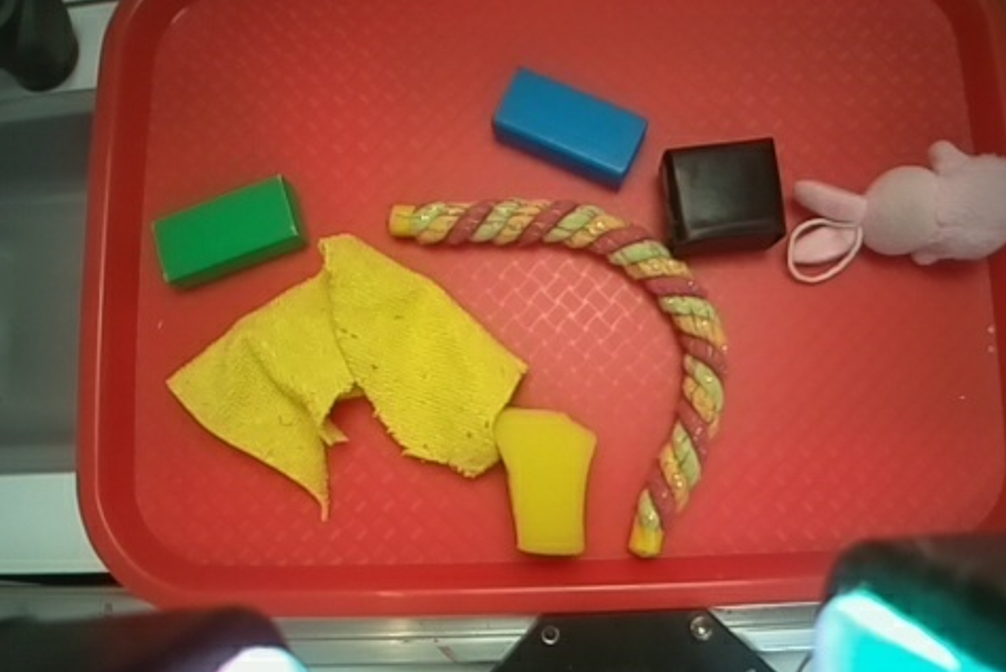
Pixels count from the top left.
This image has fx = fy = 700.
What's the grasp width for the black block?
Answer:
Approximately 4.9 cm.
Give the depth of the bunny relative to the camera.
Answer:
Approximately 28.1 cm.
